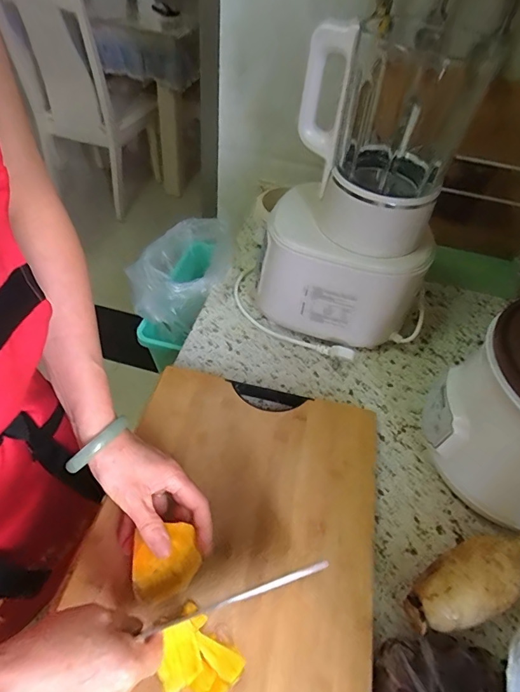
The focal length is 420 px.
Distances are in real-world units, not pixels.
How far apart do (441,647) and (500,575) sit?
3.45 inches

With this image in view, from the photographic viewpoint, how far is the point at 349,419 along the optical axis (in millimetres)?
542

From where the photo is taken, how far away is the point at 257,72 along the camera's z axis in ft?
2.406

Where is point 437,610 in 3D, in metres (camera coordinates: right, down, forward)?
(0.163, 0.244, 0.382)

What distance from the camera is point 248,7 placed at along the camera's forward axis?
672mm

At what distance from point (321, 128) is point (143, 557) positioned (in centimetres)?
50.2

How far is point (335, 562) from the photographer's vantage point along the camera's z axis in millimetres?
431

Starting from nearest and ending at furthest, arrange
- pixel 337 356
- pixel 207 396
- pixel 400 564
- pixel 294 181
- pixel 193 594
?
pixel 193 594 < pixel 400 564 < pixel 207 396 < pixel 337 356 < pixel 294 181

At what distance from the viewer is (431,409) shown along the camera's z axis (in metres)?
0.503

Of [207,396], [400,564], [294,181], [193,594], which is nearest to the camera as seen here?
[193,594]

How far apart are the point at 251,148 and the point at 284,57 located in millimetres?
177

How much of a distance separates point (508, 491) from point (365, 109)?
0.443m

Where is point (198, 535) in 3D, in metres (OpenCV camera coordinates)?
(-0.058, 0.180, 0.394)

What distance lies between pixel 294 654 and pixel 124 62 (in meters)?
2.183

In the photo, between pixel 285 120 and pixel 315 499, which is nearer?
pixel 315 499

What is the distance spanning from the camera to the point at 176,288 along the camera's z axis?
62.9 cm

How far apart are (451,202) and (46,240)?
634mm

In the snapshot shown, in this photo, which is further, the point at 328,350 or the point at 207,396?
the point at 328,350

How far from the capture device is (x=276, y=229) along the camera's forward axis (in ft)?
1.841

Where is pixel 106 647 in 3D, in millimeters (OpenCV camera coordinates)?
(-103, 202, 278)

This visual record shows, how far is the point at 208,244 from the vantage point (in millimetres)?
873

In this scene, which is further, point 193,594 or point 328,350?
point 328,350

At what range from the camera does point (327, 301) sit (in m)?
0.586
